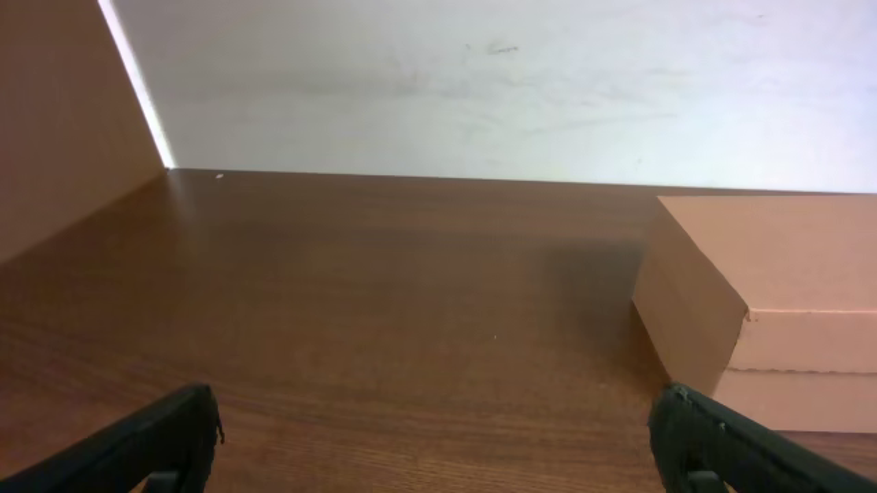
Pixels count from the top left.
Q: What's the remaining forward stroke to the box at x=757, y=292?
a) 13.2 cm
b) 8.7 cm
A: a)
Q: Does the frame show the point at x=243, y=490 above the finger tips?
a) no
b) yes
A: a)
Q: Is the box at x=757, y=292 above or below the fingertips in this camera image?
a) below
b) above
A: b)
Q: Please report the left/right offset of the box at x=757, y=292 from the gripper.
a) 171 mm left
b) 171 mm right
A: b)
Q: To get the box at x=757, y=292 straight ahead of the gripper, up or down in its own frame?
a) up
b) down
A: b)
